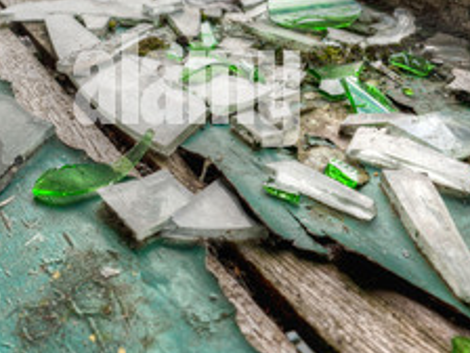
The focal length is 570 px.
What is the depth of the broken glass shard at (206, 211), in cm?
23.8
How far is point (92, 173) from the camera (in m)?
0.260
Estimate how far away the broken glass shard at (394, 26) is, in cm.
38.9
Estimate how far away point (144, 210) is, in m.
0.244
